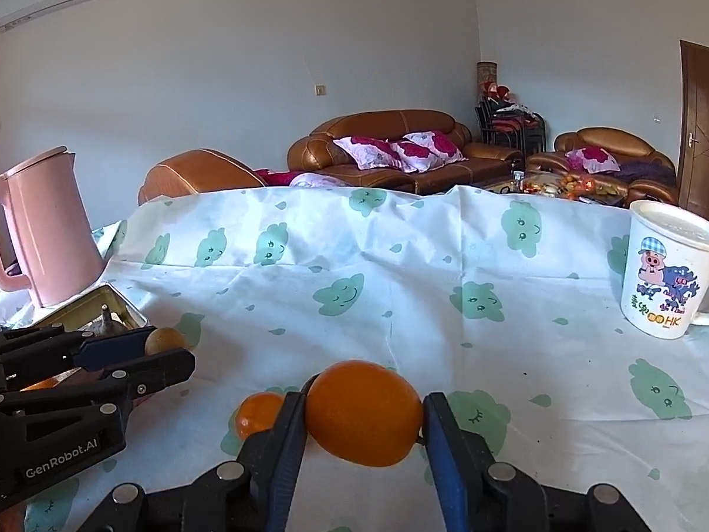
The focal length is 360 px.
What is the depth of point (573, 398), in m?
0.195
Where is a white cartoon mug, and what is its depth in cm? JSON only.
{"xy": [659, 295], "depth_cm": 21.6}
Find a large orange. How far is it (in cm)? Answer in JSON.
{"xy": [363, 409], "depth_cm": 10.6}
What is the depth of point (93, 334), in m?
0.161
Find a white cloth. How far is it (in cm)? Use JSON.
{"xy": [551, 354], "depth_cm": 23.2}
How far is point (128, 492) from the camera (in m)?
0.063
